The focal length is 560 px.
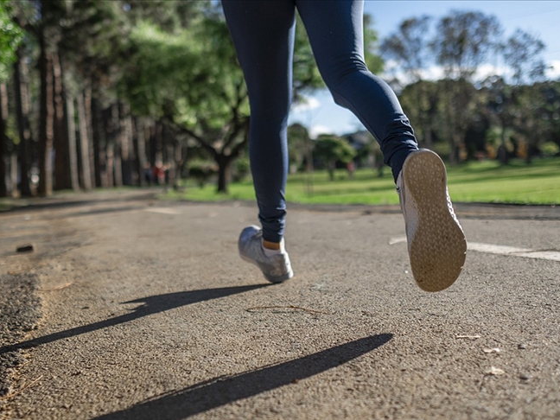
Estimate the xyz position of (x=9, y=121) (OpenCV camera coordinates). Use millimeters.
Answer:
(-22250, -7301, 45516)

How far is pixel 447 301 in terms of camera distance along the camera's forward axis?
2005 mm

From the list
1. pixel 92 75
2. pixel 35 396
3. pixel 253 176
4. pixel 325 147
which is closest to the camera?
pixel 35 396

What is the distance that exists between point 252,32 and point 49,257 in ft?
9.57

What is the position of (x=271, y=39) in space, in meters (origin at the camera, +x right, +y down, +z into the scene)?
(-0.03, -0.71, 2.33)

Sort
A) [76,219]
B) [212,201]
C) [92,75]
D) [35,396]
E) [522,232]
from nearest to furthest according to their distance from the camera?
[35,396]
[522,232]
[76,219]
[212,201]
[92,75]

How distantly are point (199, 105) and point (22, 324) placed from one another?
23.6 m

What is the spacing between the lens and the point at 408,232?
1701mm

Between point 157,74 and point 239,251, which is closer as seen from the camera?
point 239,251

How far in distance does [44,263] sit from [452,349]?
11.1ft

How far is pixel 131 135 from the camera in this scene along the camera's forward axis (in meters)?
50.4

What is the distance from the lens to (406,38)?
43.2 meters

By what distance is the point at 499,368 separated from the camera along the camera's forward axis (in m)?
1.33

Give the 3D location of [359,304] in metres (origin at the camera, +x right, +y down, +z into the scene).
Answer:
(0.29, 0.35, 2.07)

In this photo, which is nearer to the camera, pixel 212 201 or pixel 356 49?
pixel 356 49

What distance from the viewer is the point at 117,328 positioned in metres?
2.02

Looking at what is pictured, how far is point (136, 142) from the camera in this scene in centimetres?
4798

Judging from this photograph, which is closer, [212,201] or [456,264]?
[456,264]

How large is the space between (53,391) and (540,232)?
129 inches

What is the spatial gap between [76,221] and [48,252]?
16.3 feet

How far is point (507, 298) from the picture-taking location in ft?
6.44

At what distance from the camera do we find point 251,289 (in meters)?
2.55

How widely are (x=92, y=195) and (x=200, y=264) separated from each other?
2468cm
